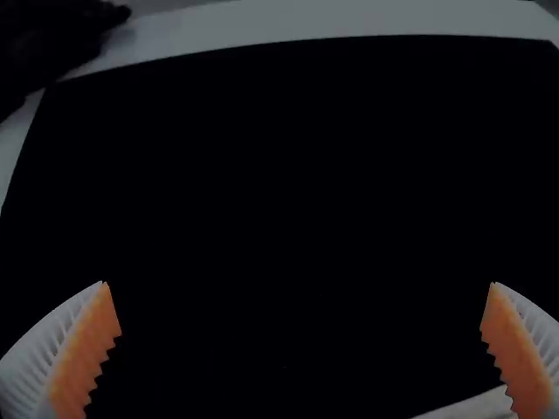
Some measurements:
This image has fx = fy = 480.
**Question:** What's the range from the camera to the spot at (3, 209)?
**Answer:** 49.4 cm

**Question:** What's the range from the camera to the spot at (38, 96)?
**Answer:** 69.5 cm

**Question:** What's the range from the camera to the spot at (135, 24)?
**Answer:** 86.0 cm

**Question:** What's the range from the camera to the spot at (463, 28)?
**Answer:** 85.9 cm

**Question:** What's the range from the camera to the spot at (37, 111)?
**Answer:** 63.9 cm

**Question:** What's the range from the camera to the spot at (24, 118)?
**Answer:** 65.3 cm

